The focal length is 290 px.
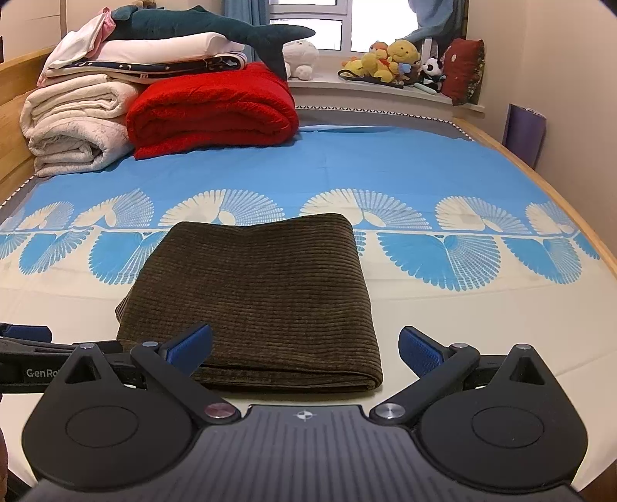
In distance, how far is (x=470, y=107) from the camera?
1.17m

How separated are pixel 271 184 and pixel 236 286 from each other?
14.88 inches

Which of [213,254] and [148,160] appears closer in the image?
[213,254]

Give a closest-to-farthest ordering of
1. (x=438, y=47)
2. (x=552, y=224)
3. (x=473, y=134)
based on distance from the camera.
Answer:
(x=552, y=224) → (x=473, y=134) → (x=438, y=47)

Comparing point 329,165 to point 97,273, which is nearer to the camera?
point 97,273

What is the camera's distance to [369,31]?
1.61 m

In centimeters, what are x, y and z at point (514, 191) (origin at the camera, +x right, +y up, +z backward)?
(64.7, 21.3, -70.4)

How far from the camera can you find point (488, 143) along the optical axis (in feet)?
3.23

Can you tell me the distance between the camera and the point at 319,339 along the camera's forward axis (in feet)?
1.05

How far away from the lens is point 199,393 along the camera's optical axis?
0.06 meters

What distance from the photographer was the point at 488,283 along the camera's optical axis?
44.1 cm

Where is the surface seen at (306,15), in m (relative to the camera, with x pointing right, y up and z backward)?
(0.006, 1.781, -1.542)

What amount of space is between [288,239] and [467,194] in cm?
55.0

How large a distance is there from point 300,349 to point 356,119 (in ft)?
3.62

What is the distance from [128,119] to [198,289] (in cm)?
76.1

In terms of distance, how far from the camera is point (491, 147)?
971 millimetres

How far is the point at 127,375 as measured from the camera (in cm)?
7.3

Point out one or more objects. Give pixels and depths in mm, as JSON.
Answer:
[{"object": "folded red blanket", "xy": [212, 112], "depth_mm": 763}, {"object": "plush shark", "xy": [216, 30], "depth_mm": 746}, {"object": "pants", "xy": [262, 293], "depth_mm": 371}]
